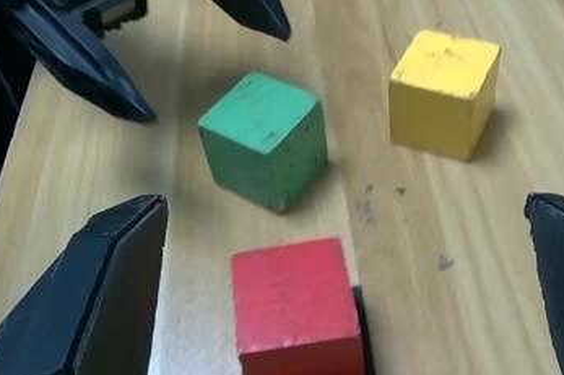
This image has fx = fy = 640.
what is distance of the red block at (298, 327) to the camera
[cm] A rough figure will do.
Somewhere near 20 cm.
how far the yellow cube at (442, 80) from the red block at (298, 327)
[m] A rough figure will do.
About 0.13 m.
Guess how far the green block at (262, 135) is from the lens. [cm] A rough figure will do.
I'd estimate 26 cm.
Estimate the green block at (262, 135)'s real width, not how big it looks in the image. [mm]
It measures about 60 mm.
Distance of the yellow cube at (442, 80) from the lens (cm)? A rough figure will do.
Maybe 27 cm.
